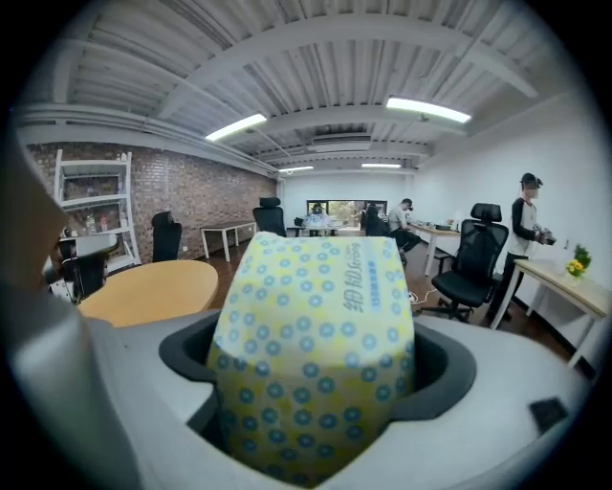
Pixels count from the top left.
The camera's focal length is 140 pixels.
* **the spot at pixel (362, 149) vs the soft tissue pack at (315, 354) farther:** The spot at pixel (362, 149).
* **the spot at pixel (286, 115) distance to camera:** 215 centimeters.
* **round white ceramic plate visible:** No.
